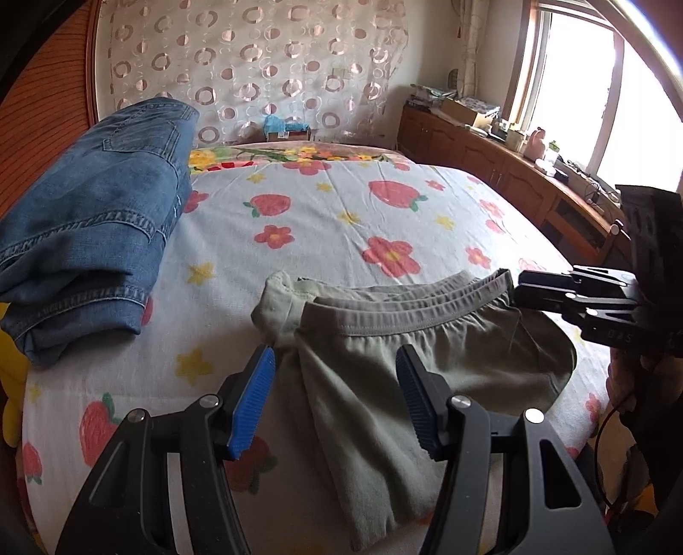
Point (195,221) closer than the pants located at (363,384)?
1) Yes
2) No
2) No
how about point (461,349), is it farther than 0.3 meters from the camera
1) No
2) Yes
1) No
Does the camera see point (348,396) at a greater distance than point (377,184)?
1) No
2) Yes
1) No
Give an estimate of the distance between point (456,225) and the pants located at (363,384).
1) 0.245 meters
2) 0.448 meters
3) 1.494 meters
4) 0.818 meters
1) 0.245 meters
Say how far point (264,320) is from point (461,349).
1) 0.468 meters
2) 0.225 meters
3) 0.052 meters
4) 0.109 meters
4) 0.109 meters
how much further is point (515,122) than point (456,225) from the cam
1) 0.961 meters
2) 7.319 meters
3) 3.721 meters
4) 1.891 meters
1) 0.961 meters
What distance separates point (264,320) from the camera?
1) 0.127 meters
2) 0.075 meters
1) 0.127 meters
How far is it from point (195,221) over to point (348,396)?
1) 0.052 meters
2) 0.218 meters
3) 0.084 meters
4) 0.136 meters
2) 0.218 meters
